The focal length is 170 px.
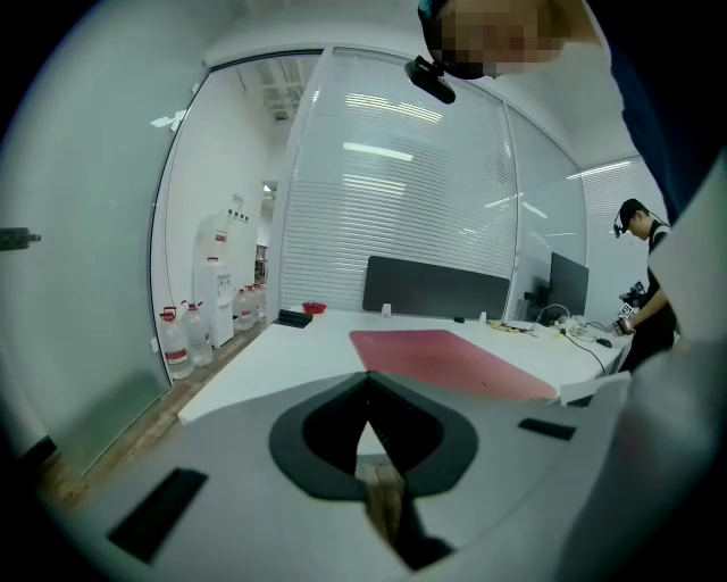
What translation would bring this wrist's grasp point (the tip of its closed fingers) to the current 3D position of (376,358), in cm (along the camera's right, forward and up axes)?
(1.7, 27.9, -10.7)

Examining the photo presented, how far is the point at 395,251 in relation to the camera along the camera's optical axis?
0.747 m

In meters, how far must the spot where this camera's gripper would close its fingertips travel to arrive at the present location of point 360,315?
0.616

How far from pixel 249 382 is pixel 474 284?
3.047ft

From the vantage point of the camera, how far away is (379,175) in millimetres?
689

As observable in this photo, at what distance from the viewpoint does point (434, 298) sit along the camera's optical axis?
758 millimetres

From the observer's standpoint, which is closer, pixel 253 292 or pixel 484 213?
pixel 484 213

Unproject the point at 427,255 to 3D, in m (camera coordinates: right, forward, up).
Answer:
(0.288, 0.763, 0.167)

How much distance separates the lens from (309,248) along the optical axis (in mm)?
709

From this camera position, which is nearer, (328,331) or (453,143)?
(328,331)

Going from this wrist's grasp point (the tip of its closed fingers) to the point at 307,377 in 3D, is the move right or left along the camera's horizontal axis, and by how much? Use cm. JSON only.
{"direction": "left", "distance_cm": 11.9}

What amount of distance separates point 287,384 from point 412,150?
1016 millimetres

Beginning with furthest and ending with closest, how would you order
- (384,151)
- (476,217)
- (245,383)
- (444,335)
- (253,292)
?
(253,292) → (476,217) → (384,151) → (444,335) → (245,383)

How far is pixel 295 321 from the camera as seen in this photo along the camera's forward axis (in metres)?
0.547

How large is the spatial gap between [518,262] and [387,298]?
0.843 meters

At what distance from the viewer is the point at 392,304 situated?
0.742 metres

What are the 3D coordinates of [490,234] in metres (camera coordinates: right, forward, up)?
(0.669, 0.781, 0.304)

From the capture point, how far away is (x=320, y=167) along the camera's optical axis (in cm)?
65.9

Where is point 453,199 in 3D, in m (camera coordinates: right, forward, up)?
(0.435, 0.735, 0.455)

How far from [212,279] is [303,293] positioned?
1.334m

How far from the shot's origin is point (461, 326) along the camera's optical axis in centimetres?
70.6

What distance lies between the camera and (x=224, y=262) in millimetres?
1522

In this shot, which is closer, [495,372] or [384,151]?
[495,372]

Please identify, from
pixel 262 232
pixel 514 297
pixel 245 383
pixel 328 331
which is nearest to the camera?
pixel 245 383

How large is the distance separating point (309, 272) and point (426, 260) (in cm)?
53.3

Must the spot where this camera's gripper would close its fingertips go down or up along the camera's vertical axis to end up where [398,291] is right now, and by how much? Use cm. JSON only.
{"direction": "up", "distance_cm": 5.1}

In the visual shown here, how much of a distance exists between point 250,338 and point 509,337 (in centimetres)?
241.1
